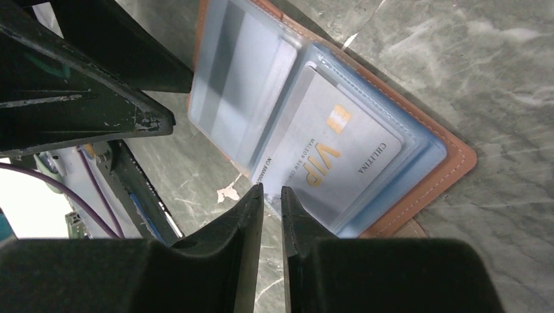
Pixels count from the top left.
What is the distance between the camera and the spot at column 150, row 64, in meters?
About 0.183 m from the camera.
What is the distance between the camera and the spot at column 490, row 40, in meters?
About 0.091 m from the camera.
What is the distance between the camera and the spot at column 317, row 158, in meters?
About 0.135 m from the camera.
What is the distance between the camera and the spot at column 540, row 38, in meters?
About 0.083 m from the camera.
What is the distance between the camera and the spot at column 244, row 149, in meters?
About 0.174 m from the camera.
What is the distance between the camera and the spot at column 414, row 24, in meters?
About 0.103 m from the camera.
